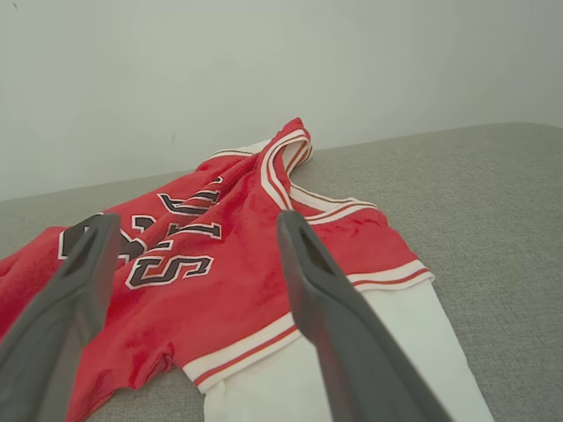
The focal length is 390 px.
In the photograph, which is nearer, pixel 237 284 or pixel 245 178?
pixel 237 284

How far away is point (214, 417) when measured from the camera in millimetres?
191

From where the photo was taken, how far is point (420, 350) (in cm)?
22.0

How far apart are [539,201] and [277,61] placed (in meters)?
0.387

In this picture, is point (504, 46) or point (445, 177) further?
point (504, 46)

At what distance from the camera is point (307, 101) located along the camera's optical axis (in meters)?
0.618

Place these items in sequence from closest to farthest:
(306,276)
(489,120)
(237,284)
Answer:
(306,276) < (237,284) < (489,120)

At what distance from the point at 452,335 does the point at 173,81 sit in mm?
515

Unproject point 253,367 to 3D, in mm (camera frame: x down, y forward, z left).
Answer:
(86, 214, 16)

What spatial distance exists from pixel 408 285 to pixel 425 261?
0.115 feet

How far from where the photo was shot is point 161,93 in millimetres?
592

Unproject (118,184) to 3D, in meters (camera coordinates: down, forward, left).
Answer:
(-0.035, 0.470, 0.205)

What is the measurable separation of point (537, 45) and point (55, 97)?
0.721 m

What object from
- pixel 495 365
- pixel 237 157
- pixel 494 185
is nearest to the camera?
pixel 495 365

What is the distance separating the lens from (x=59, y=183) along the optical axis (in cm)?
64.2

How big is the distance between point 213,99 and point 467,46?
0.370 meters

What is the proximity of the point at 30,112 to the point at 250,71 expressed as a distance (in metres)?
0.366

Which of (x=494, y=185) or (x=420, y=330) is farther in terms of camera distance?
(x=494, y=185)

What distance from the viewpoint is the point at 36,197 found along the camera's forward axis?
0.461 metres

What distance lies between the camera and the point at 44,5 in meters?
0.521

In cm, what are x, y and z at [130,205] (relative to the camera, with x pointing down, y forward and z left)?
(-0.6, 33.0, 13.2)

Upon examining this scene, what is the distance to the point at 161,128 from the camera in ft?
2.022

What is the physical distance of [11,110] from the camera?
0.579m
